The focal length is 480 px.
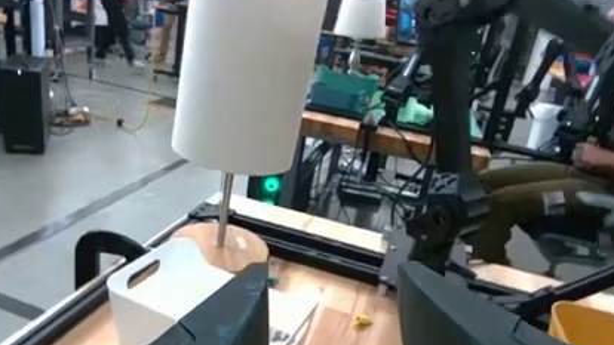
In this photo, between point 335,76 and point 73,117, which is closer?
point 335,76

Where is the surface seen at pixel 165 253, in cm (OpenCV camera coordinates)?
(-16.8, 9.7, 56.0)

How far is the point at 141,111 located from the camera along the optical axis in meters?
4.786

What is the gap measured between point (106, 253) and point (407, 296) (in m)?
0.624

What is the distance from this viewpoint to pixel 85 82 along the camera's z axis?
212.44 inches

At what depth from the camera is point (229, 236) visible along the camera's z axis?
0.703 meters

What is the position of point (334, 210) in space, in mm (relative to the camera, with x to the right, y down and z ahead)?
(152, 220, 2705)

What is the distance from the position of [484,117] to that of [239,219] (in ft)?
4.398

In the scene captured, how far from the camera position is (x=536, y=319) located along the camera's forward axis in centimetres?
65.6

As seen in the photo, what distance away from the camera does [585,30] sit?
1.691 ft

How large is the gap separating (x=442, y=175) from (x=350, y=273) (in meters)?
0.197

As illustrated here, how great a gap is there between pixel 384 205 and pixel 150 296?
7.870ft

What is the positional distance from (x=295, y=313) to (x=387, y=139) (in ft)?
4.222

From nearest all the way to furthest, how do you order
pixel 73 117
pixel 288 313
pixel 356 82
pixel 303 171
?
1. pixel 288 313
2. pixel 356 82
3. pixel 303 171
4. pixel 73 117

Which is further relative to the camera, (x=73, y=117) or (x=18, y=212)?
(x=73, y=117)

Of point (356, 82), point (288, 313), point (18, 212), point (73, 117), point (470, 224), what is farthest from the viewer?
point (73, 117)

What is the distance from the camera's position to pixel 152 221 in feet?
8.775

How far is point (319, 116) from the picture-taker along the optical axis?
5.938 ft

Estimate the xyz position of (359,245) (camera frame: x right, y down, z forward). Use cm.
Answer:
(8.8, 12.3, 80.4)

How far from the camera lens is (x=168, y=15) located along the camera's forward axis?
223.46 inches

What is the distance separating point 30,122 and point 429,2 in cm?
339.9

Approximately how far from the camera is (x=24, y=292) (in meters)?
1.894

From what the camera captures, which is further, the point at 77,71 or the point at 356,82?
the point at 77,71
